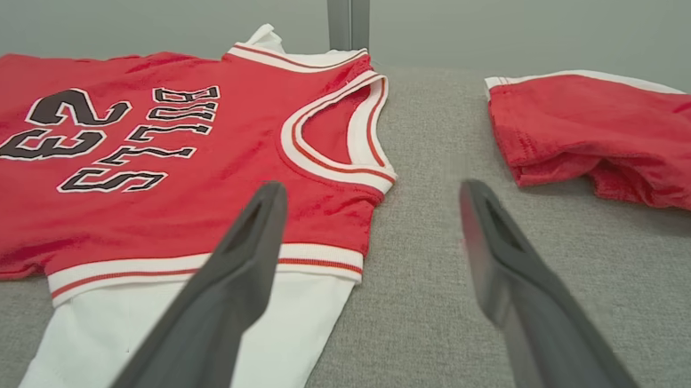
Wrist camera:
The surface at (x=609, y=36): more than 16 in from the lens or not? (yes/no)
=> yes
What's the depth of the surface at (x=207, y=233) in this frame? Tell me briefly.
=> Roughly 10.0 in from the viewpoint.
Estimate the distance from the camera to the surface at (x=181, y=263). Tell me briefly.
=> Approximately 9.3 in.
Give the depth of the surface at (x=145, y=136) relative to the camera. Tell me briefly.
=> Roughly 12.9 in from the viewpoint.
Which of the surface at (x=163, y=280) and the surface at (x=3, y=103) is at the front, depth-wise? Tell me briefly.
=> The surface at (x=163, y=280) is closer to the camera.
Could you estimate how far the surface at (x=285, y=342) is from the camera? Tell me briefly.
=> The camera is 8.3 in from the surface at (x=285, y=342).
